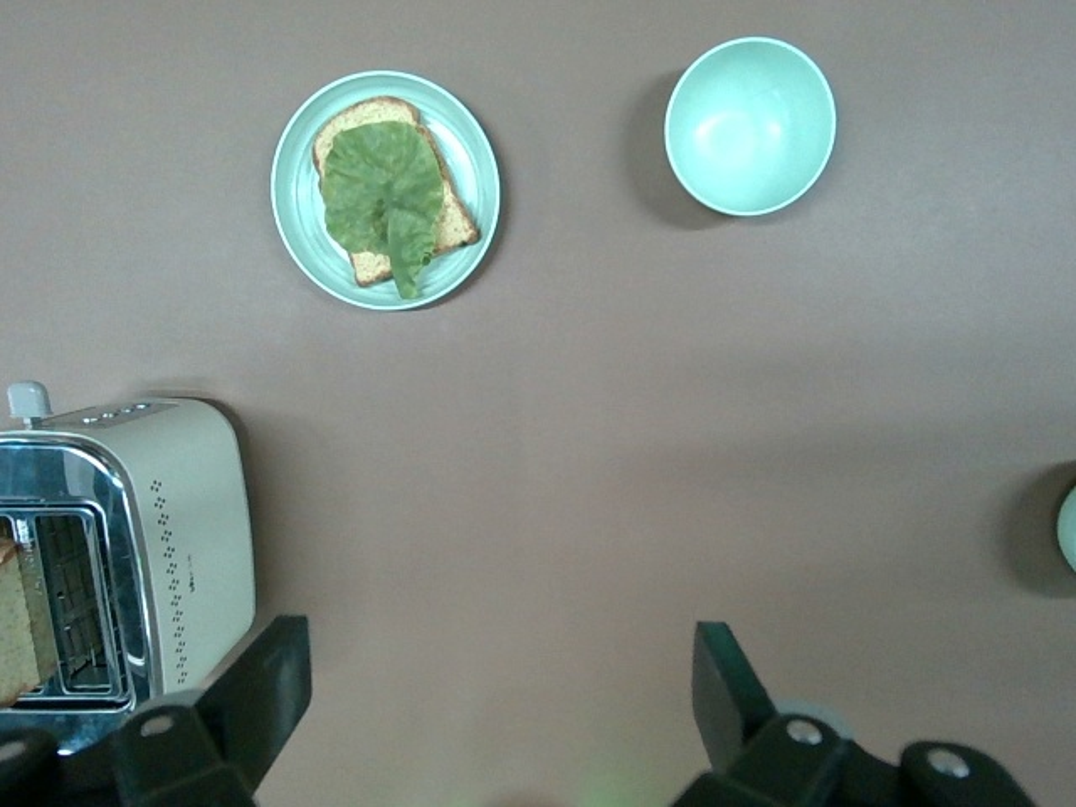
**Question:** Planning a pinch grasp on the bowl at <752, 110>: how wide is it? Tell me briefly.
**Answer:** It's about 13.4 cm across.

